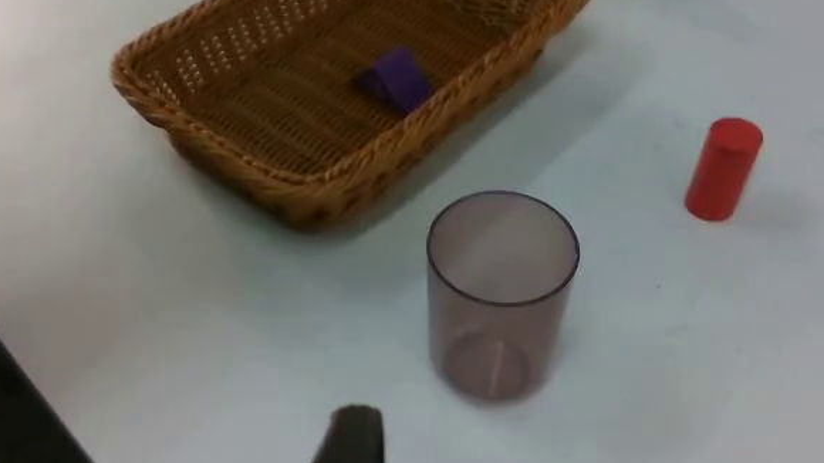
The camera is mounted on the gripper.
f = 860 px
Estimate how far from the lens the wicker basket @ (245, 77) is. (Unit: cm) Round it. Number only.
62
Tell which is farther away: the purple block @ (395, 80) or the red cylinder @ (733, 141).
purple block
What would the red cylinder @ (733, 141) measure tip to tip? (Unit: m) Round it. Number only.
0.06
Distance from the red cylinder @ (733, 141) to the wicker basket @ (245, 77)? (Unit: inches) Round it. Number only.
13
